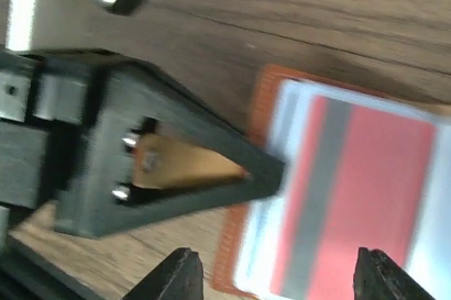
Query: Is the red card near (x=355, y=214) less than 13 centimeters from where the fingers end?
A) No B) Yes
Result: B
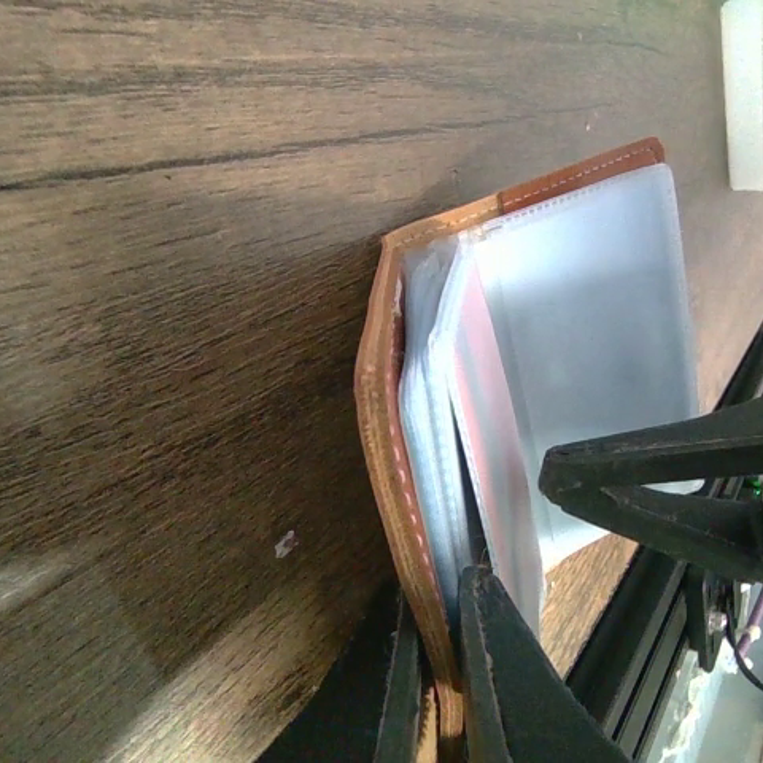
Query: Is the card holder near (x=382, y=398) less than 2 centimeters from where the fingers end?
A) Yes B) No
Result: B
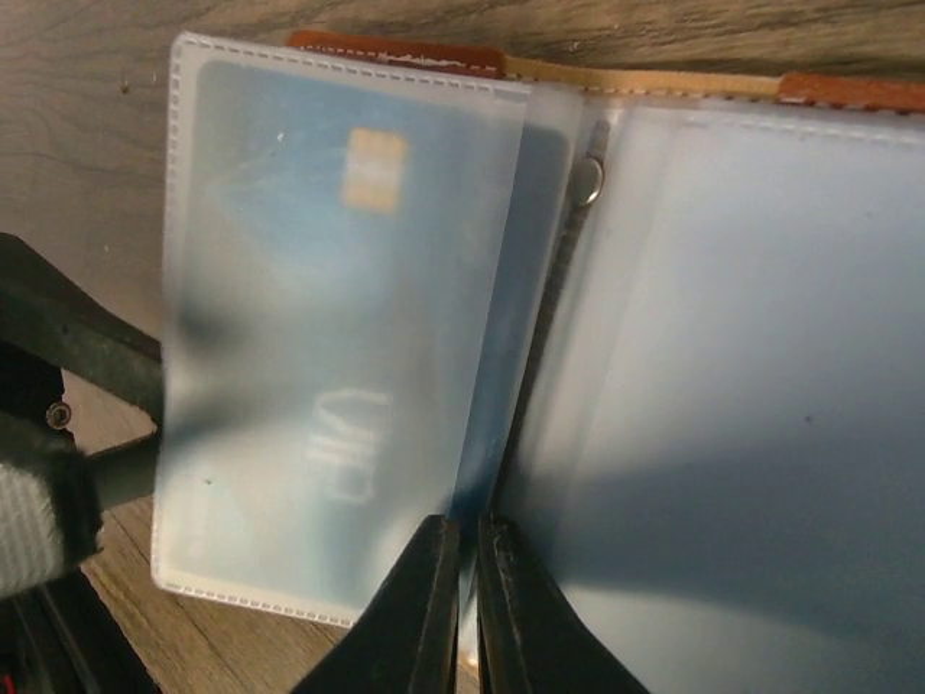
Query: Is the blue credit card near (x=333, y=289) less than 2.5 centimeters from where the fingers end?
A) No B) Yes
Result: A
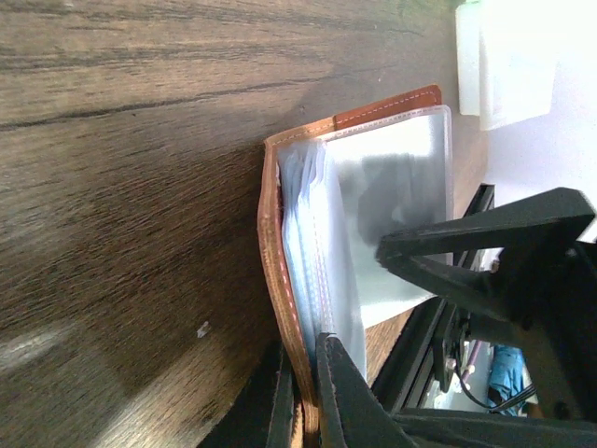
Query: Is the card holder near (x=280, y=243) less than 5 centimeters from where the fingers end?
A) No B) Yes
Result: B
